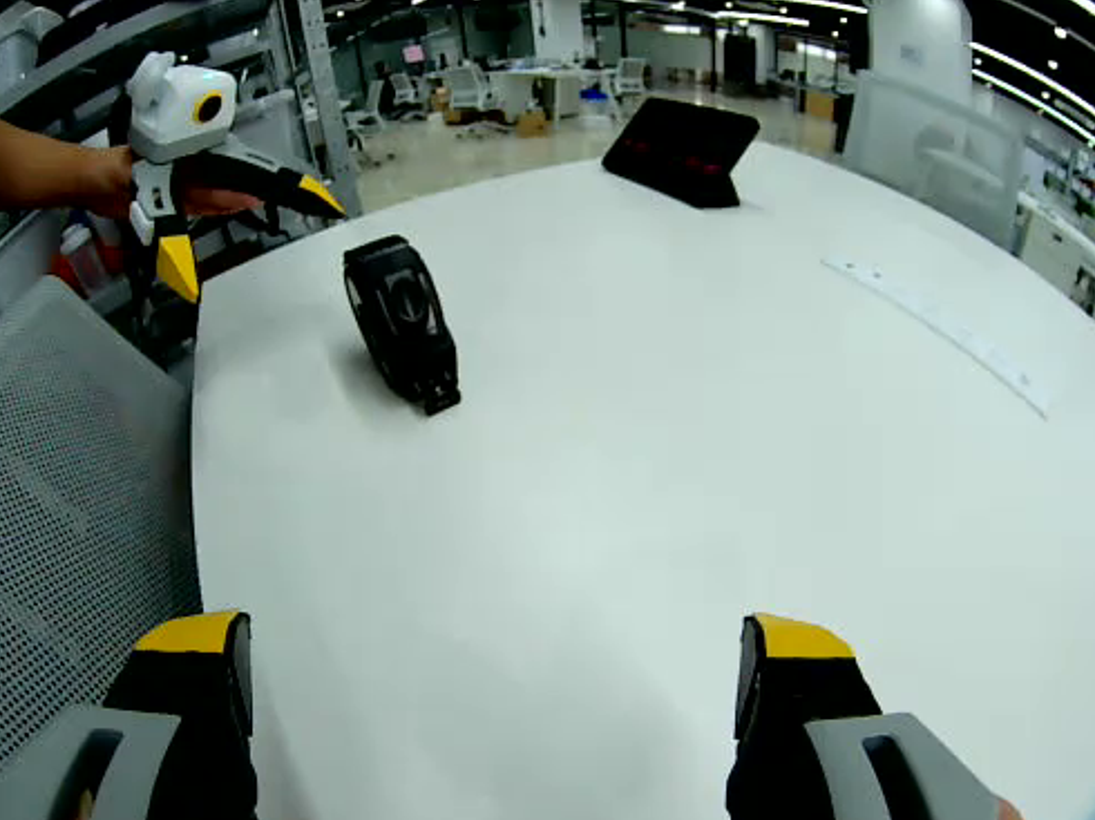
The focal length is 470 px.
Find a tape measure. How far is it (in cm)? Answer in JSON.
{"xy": [401, 318], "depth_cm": 26.3}
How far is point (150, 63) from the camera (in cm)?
20.7
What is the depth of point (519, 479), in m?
0.238
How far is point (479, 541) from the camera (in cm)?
21.2
